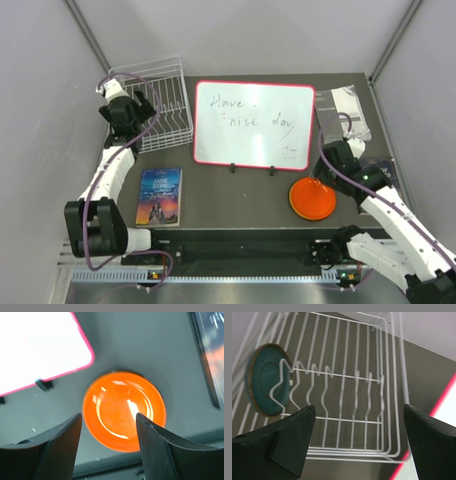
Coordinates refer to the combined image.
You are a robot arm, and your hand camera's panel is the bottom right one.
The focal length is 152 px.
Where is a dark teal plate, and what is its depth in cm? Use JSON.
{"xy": [266, 378], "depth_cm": 26.8}
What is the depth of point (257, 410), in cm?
24.4
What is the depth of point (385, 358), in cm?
45.5
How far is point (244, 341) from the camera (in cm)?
37.5
